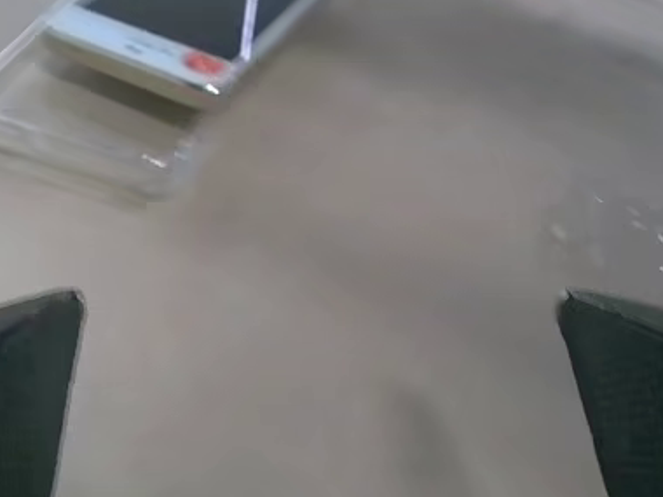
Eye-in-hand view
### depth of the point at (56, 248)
0.150 m

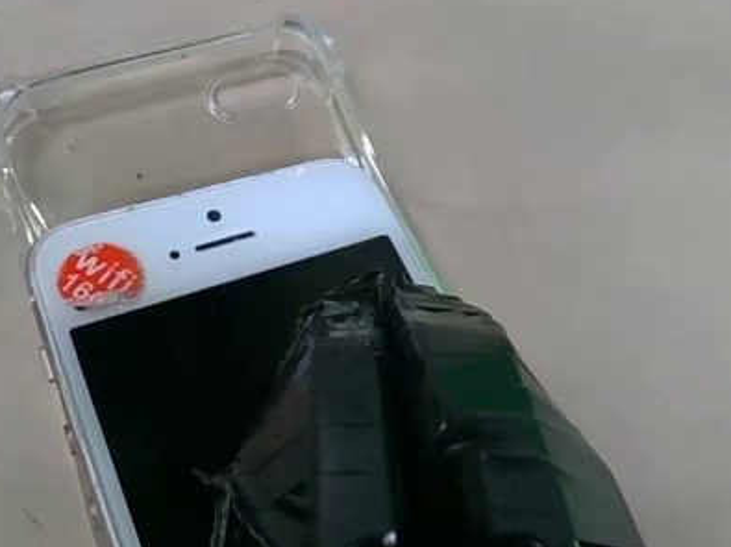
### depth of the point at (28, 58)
0.124 m

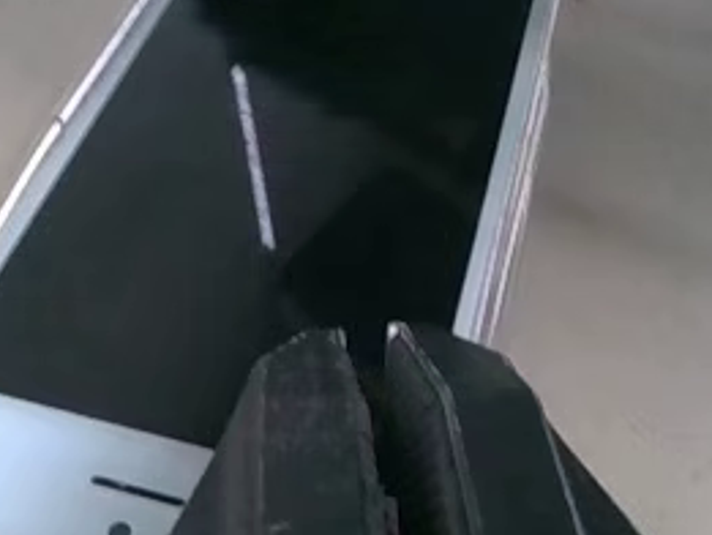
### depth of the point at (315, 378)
0.080 m

